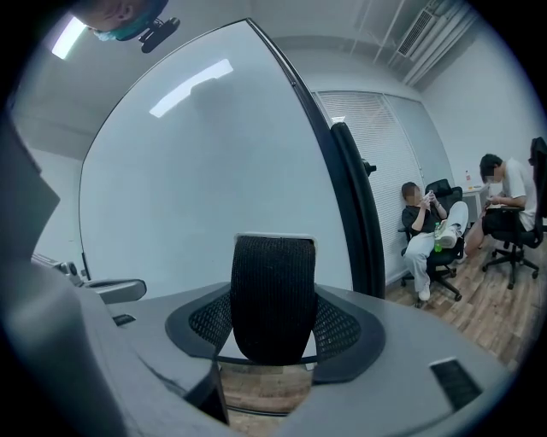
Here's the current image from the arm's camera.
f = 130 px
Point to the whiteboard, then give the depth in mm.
<197, 171>, 153 mm
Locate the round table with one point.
This photo doesn't show any round table.
